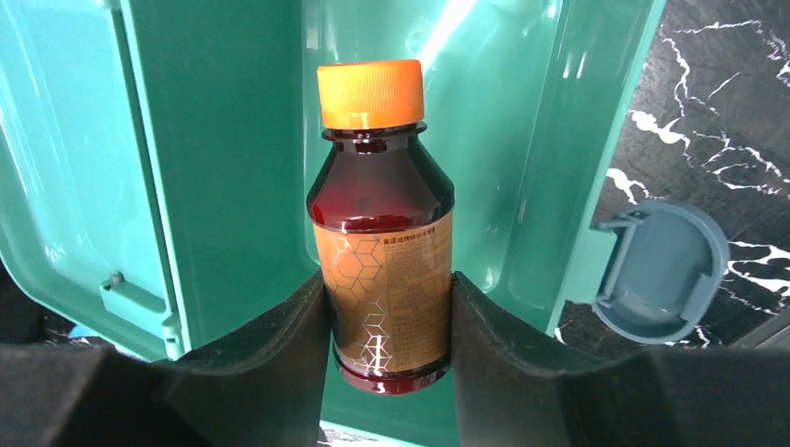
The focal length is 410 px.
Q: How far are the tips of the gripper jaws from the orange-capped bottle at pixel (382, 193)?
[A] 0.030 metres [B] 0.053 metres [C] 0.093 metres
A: B
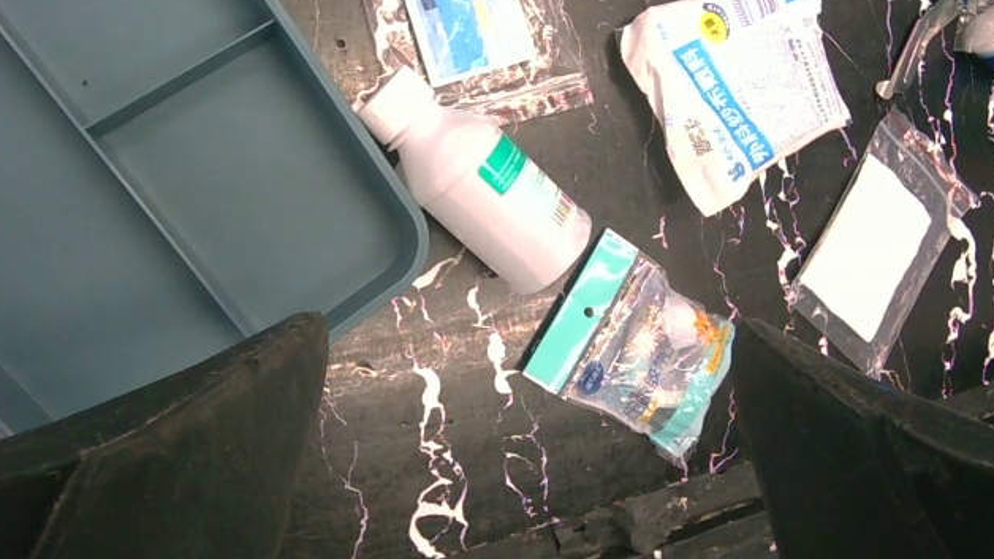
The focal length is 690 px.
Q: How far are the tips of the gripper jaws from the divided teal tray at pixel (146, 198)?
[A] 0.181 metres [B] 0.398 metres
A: A
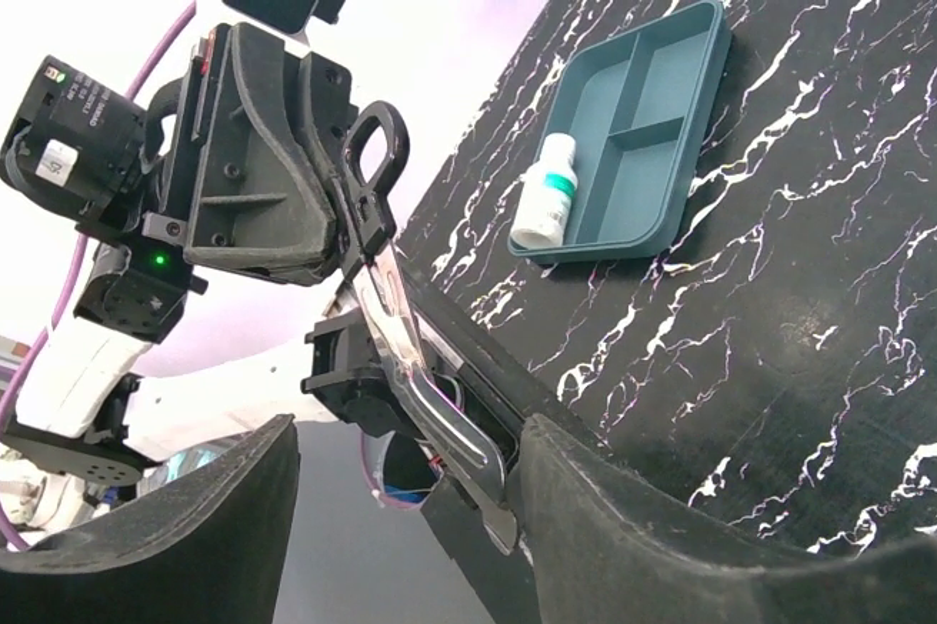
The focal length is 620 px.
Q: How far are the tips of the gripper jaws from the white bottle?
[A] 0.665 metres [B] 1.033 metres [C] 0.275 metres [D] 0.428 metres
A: D
